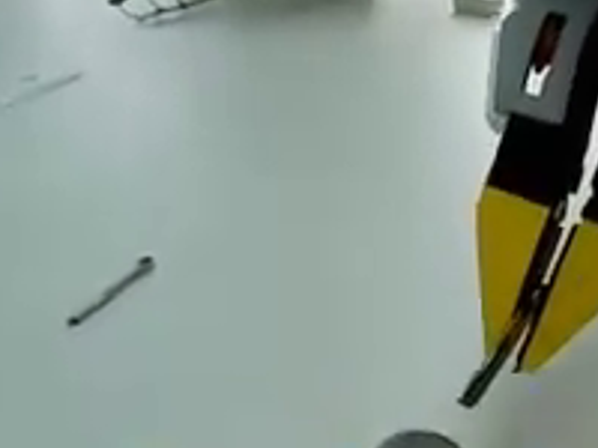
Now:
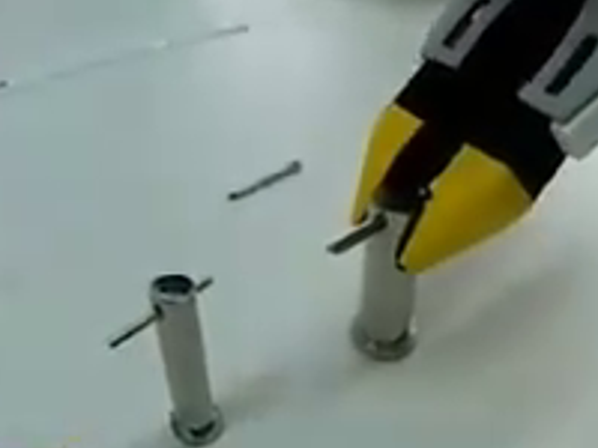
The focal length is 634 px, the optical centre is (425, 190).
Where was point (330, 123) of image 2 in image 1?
[177, 190]
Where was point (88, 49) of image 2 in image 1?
out of view
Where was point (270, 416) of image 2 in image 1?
out of view
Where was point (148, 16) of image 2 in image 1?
out of view
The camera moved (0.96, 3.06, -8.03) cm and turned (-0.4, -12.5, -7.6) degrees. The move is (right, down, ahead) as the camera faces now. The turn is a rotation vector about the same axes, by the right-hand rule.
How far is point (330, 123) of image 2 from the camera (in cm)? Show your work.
In image 1: (177, 190)
Lens distortion: too large to triangulate
Estimated depth: about 42.6 cm
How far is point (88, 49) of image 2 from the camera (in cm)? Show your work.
In image 1: out of view, so can't triangulate
Estimated depth: about 50.1 cm
